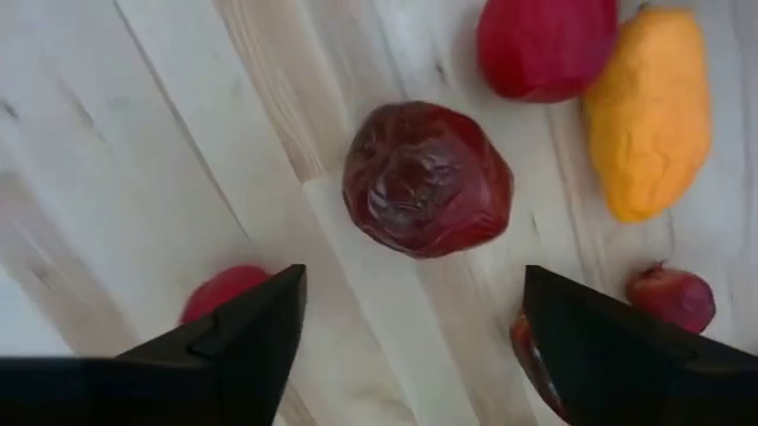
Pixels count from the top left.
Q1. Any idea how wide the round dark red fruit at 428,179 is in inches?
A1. Approx. 3.3 inches.

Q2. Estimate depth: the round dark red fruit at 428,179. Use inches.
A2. Approx. 6.8 inches.

